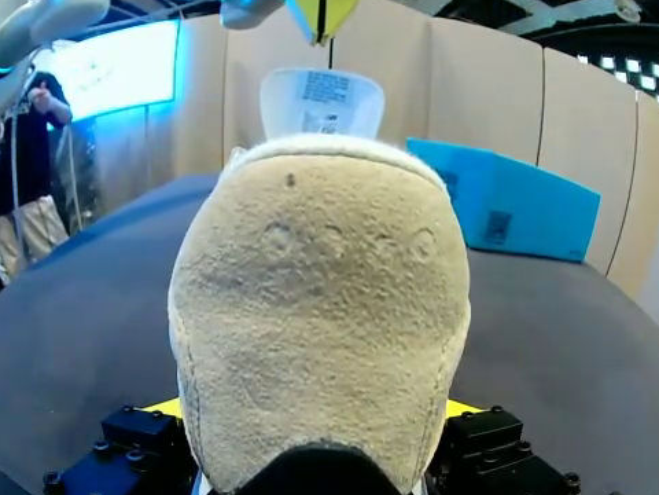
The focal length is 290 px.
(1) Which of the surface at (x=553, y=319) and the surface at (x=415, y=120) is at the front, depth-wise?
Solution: the surface at (x=553, y=319)
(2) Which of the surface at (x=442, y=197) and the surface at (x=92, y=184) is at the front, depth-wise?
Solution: the surface at (x=442, y=197)
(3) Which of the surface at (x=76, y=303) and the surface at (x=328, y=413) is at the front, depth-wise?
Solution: the surface at (x=328, y=413)
